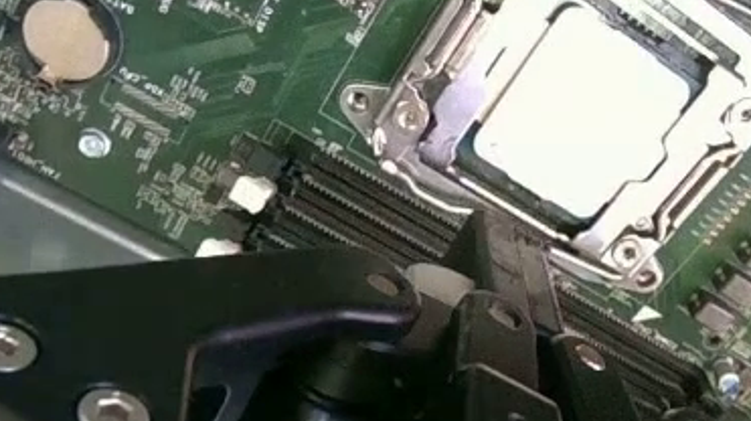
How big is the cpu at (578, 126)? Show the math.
Real size ≈ 4.3 cm
Edges: (531, 190), (639, 46)
Apparent size = sqrt((639 - 531)^2 + (190 - 46)^2) = 180 px
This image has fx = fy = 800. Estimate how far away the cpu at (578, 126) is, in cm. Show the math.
Distance = focal length * real size / apparent size = 800 * 4.3 / 180 = 19.1 cm
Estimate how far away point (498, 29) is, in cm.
18.8
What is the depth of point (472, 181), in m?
0.210
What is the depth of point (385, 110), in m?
0.200
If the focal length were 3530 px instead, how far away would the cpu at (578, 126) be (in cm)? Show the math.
Distance = focal length * real size / apparent size = 3530 * 4.3 / 180 = 84.3 cm
